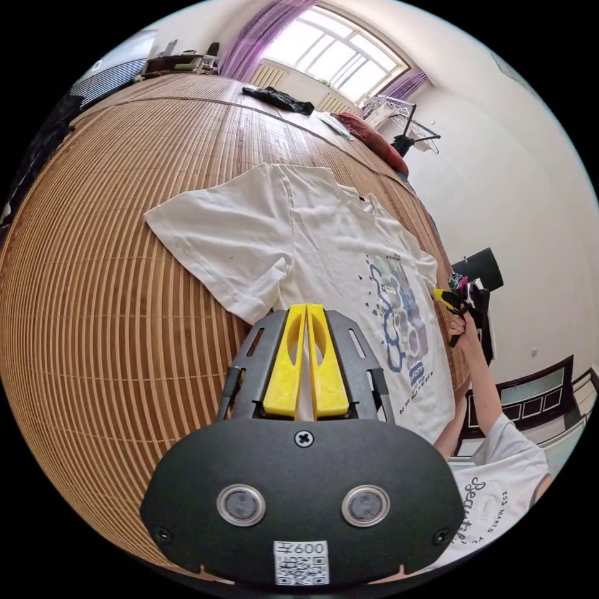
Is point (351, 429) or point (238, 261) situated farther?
point (238, 261)

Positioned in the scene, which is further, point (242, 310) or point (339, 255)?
point (339, 255)

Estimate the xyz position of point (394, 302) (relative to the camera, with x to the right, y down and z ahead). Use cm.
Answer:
(20.5, -0.4, 36.3)

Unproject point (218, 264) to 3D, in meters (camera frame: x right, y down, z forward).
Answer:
(-0.096, -0.045, 0.186)

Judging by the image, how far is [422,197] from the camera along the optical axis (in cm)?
231.3

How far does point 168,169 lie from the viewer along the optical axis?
17.4 centimetres

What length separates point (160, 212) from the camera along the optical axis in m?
0.159

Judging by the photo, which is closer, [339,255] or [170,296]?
[170,296]

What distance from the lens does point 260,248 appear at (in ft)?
0.729

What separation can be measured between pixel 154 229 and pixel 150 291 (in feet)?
0.257

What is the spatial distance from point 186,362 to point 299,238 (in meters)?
0.229

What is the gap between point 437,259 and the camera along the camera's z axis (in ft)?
2.347

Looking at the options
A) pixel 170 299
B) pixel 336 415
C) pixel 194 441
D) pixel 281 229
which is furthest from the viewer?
pixel 281 229

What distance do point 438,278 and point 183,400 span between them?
87.5 cm

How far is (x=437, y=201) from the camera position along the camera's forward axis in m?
2.122

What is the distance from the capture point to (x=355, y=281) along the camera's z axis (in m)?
0.308

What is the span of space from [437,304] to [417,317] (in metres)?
0.229

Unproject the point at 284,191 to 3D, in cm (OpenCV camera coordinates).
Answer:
(-3.3, -20.8, 28.7)

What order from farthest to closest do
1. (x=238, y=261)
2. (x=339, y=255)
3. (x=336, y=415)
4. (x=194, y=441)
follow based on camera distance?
(x=339, y=255) → (x=238, y=261) → (x=336, y=415) → (x=194, y=441)

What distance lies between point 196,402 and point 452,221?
3.395m

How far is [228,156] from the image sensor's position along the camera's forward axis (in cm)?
24.3

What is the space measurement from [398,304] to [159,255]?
44.1 centimetres

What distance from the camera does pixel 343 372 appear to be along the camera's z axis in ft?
0.246
